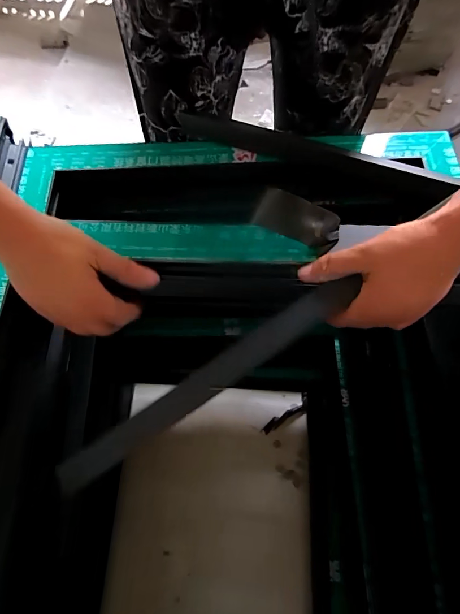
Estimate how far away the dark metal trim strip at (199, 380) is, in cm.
31.5
